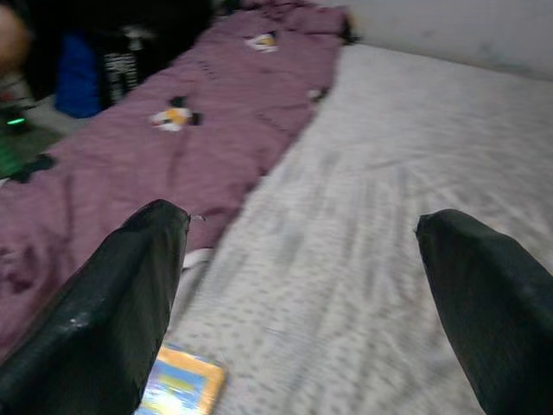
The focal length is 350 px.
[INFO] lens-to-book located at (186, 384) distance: 0.381m.
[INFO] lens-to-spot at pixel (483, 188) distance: 0.694m.
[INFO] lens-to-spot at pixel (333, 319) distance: 0.466m.
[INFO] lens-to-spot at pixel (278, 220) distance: 0.590m.
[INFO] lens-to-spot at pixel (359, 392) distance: 0.402m.
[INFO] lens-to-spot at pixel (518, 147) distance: 0.825m.
